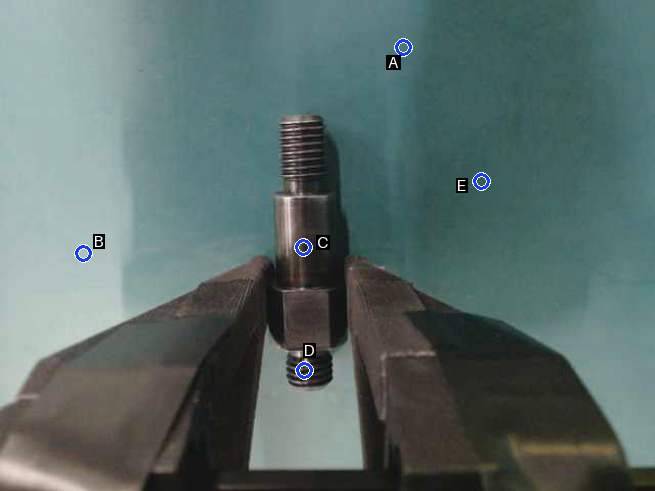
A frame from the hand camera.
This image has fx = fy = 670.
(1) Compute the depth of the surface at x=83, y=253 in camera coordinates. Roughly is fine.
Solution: 15 centimeters.
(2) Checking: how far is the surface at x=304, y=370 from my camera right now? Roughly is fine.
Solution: 14 centimeters.
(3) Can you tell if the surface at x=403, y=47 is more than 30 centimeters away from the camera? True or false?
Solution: False.
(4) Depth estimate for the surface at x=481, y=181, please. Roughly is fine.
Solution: 15 centimeters.
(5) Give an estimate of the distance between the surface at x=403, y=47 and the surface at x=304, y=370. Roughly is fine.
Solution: 7 centimeters.
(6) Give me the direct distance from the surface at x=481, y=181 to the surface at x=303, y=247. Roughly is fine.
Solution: 5 centimeters.
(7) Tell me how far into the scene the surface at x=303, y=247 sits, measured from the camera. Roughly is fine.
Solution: 14 centimeters.
